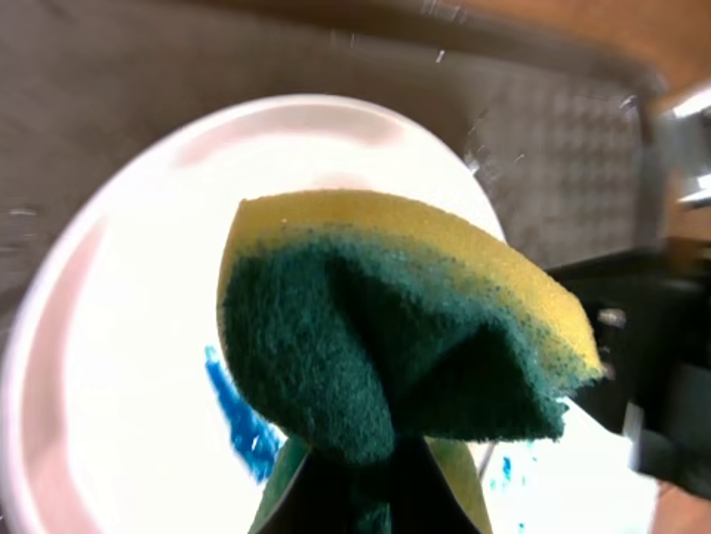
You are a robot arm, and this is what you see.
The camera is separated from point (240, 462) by 176mm.
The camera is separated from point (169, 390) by 158mm.
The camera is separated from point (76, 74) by 133mm.
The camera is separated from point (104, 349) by 145mm.
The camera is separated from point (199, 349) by 161mm.
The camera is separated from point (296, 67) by 167mm.
